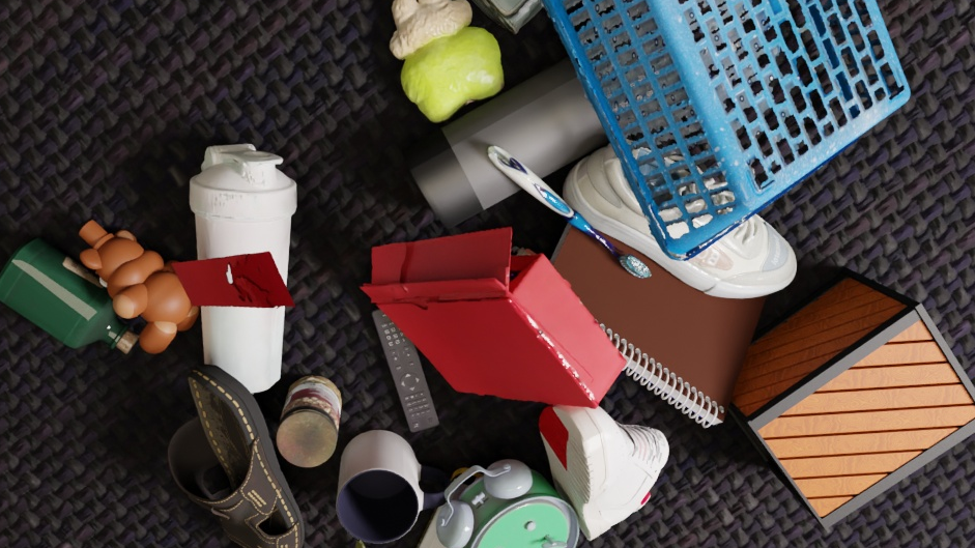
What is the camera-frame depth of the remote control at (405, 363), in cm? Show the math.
Opposite edges: (378, 309), (419, 432)
Actual size across the view ≈ 12.9 cm
Size in the image = √((419 - 378)² + (432 - 309)²) = 130 px
Focal length ≈ 950 px
Depth = focal length × actual size / size in the image = 950 × 12.9 / 130 = 94.3 cm
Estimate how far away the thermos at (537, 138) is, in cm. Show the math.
Opposite edges: (420, 191), (589, 100)
Actual size across the view ≈ 16.9 cm
Size in the image = √((589 - 420)² + (191 - 100)²) = 192 px
Depth = focal length × actual size / size in the image = 950 × 16.9 / 192 = 83.6 cm
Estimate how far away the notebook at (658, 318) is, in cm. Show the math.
Opposite edges: (551, 260), (752, 338)
Actual size across the view ≈ 19.8 cm
Size in the image = √((752 - 551)² + (338 - 260)²) = 216 px
Depth = focal length × actual size / size in the image = 950 × 19.8 / 216 = 87.1 cm
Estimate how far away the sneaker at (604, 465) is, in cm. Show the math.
Opposite edges: (593, 408), (593, 539)
Actual size across the view ≈ 12.3 cm
Size in the image = 539 - 408 = 131 px
Depth = focal length × actual size / size in the image = 950 × 12.3 / 131 = 89.2 cm
